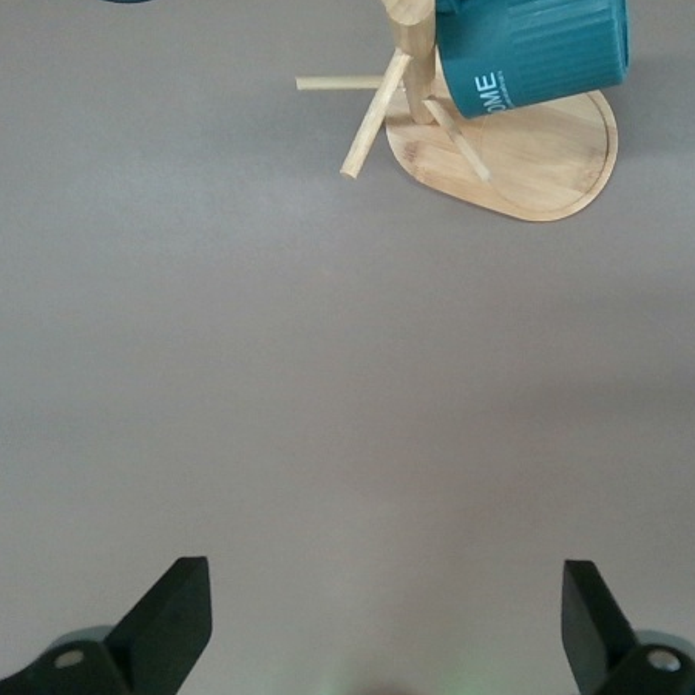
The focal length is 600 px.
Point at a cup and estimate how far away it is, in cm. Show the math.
Location: (536, 48)
Opposite edges: (440, 55), (627, 55)
Apparent size = 627 - 440 = 187 px
True size ~ 10.3 cm
Distance from the camera = focal length * true size / apparent size = 600 * 10.3 / 187 = 33.0 cm
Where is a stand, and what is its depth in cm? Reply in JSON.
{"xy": [542, 156], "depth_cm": 56.1}
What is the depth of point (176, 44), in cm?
55.5
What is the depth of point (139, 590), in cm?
68.5
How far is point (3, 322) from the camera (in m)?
0.62
